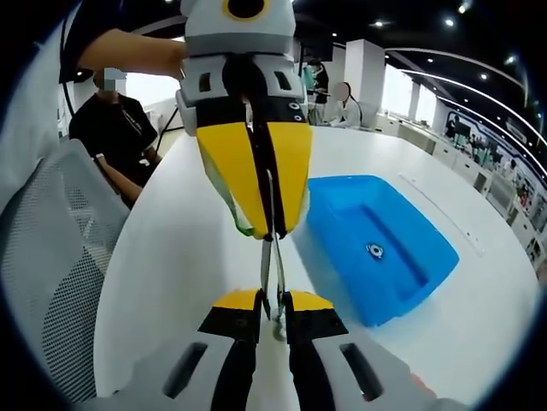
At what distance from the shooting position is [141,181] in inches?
27.56

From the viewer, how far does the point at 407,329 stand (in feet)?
0.352

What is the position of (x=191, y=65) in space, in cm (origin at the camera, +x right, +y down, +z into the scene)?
(-5.7, -9.7, 8.3)

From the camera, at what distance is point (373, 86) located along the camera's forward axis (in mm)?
2900

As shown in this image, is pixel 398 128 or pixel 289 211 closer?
pixel 289 211

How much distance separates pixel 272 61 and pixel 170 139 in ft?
12.666

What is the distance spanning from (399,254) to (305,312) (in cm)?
17.4

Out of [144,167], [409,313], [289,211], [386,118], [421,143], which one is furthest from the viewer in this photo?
[386,118]

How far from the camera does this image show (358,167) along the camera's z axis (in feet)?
1.249

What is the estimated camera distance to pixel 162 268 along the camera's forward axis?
154 millimetres

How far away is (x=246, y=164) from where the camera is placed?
0.074 metres

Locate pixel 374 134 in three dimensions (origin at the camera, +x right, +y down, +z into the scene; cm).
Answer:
(50.6, -38.0, 76.2)

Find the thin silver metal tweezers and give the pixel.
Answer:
(267, 249)

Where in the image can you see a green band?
[241, 223]

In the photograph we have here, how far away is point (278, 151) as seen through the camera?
77 mm

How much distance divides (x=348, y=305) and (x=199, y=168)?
340 millimetres

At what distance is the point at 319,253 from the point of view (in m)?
0.186

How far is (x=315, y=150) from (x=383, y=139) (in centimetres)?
52.8

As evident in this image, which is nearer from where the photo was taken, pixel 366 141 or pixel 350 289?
pixel 350 289
